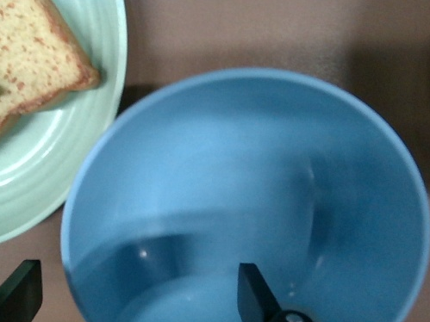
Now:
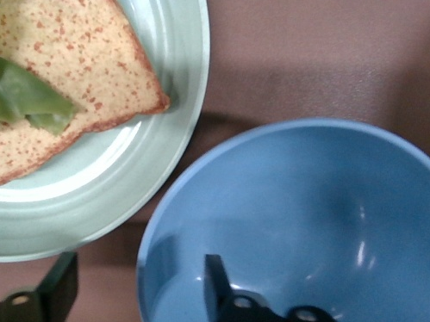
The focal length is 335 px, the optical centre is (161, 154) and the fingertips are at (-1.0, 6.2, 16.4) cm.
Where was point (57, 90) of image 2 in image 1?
out of view
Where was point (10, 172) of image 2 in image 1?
out of view
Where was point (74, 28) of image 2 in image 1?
out of view
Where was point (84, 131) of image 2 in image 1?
[10, 113]
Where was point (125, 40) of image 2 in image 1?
[38, 13]
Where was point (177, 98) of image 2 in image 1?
[106, 73]
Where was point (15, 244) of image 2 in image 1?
out of view
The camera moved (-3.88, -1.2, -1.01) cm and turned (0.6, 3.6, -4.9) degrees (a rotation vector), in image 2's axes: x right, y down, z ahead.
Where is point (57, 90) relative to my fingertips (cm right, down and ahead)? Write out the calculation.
In image 1: out of view, so can't triangulate
Depth ≈ 15.0 cm
Right of the camera = (x − centre x) × depth ÷ focal length = (57 − 161) × 15.0 ÷ 335 = -4.7 cm
Down from the camera = (y − centre y) × depth ÷ focal length = (90 − 154) × 15.0 ÷ 335 = -2.9 cm
From the fingertips = (right, down, depth) − fingertips = (-4.7, -2.9, 15.0) − (-1.0, 6.2, 16.4) = (-3.7, -9.1, -1.4) cm
Is that point where the fingertips would close? no
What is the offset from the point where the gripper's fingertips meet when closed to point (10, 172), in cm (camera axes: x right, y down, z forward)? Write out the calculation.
In image 1: out of view, so can't triangulate
Depth ≈ 15.8 cm
Right of the camera = (x − centre x) × depth ÷ focal length = (10 − 161) × 15.8 ÷ 335 = -7.1 cm
Down from the camera = (y − centre y) × depth ÷ focal length = (172 − 154) × 15.8 ÷ 335 = 0.8 cm
From the fingertips = (right, down, depth) − fingertips = (-7.1, 0.8, 15.8) − (-1.0, 6.2, 16.4) = (-6.1, -5.4, -0.6) cm
Is that point where the fingertips would close? no
